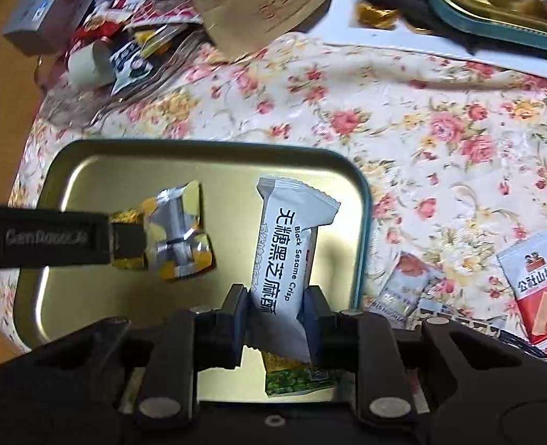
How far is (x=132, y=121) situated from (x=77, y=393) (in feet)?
1.025

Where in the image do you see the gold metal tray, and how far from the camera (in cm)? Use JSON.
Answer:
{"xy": [210, 154], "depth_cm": 31.3}

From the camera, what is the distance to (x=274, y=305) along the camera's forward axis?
0.457 ft

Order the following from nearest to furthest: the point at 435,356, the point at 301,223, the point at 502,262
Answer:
the point at 435,356 → the point at 301,223 → the point at 502,262

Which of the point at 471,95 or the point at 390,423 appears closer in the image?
the point at 390,423

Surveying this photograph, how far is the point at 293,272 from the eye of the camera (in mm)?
138

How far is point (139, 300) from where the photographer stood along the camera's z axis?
1.004 ft

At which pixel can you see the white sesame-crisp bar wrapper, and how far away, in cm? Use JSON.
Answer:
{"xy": [286, 259], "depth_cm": 13.9}

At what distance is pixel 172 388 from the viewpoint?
0.063 metres

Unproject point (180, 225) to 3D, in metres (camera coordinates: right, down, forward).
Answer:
(-0.071, 0.003, 0.295)

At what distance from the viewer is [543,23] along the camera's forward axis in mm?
211

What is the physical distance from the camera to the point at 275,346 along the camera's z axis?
0.461 ft

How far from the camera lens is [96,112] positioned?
335 millimetres

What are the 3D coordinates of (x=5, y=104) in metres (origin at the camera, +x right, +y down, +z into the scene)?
(-0.833, -0.352, 0.971)

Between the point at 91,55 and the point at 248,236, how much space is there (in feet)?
0.768

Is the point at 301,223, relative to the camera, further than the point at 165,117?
No

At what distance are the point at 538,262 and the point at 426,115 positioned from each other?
0.455ft

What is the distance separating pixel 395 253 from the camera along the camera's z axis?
26.2 centimetres

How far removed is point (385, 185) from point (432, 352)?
0.207m
